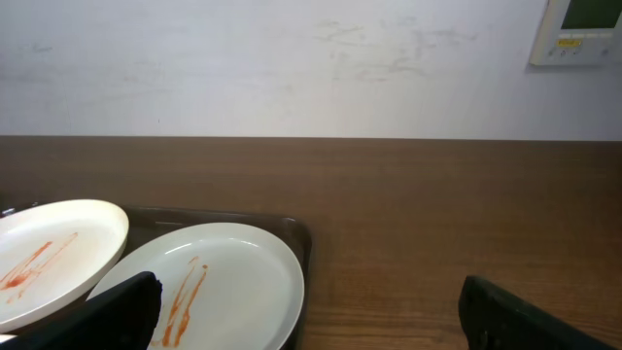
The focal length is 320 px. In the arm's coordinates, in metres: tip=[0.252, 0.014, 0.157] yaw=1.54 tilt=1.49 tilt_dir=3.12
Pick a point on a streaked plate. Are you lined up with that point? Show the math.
Streaked plate: pixel (225, 267)
Spot straight below the gripper: below the picture
Offset right in the picture ~ -0.089 m
Offset up in the picture ~ 0.168 m
Picture right, in the arm's axes = (cos(yaw), sin(yaw)) = (cos(1.54), sin(1.54)) = (0.031, 1.000)
Picture up, in the arm's axes = (-sin(yaw), cos(yaw)) = (-1.000, 0.031)
Move = offset right * picture right + offset up * picture up = -0.089 * (0.031, 1.000) + 0.168 * (-1.000, 0.031) = (-0.171, -0.084) m
Goal = tip + move = (0.252, 0.014) + (-0.171, -0.084) = (0.081, -0.070) m
Length of the move = sqrt((-0.171)**2 + (-0.084)**2) = 0.191 m
Lined up (within 0.02 m)? 0.191 >= 0.02, so no
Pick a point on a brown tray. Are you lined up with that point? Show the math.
Brown tray: pixel (154, 222)
Spot straight below the gripper: below the picture
Offset right in the picture ~ -0.201 m
Offset up in the picture ~ 0.249 m
Picture right, in the arm's axes = (cos(yaw), sin(yaw)) = (cos(1.54), sin(1.54)) = (0.031, 1.000)
Picture up, in the arm's axes = (-sin(yaw), cos(yaw)) = (-1.000, 0.031)
Move = offset right * picture right + offset up * picture up = -0.201 * (0.031, 1.000) + 0.249 * (-1.000, 0.031) = (-0.255, -0.193) m
Goal = tip + move = (0.252, 0.014) + (-0.255, -0.193) = (-0.003, -0.179) m
Length of the move = sqrt((-0.255)**2 + (-0.193)**2) = 0.320 m
Lined up (within 0.02 m)? 0.320 >= 0.02, so no
